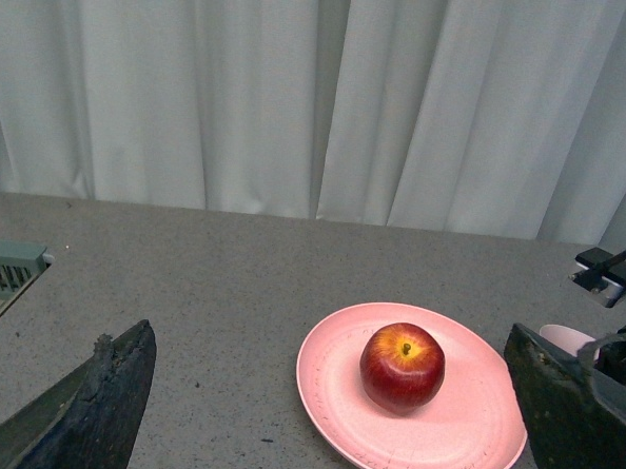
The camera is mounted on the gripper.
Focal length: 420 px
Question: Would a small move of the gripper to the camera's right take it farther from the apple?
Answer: no

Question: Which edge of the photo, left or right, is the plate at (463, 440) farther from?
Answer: left

